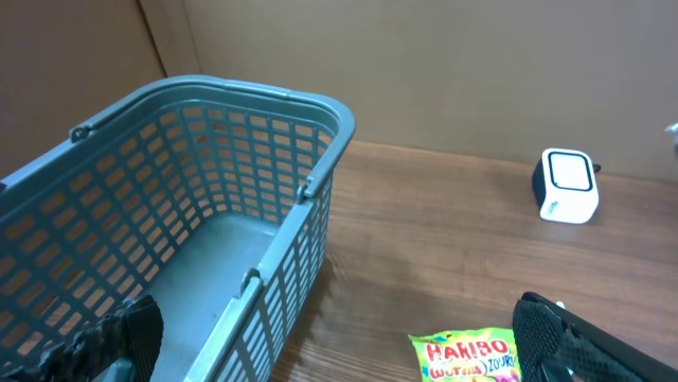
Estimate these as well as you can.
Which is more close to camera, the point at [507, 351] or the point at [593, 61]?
the point at [507, 351]
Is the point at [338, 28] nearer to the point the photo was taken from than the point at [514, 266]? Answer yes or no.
no
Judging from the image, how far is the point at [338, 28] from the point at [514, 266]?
~55.3 cm
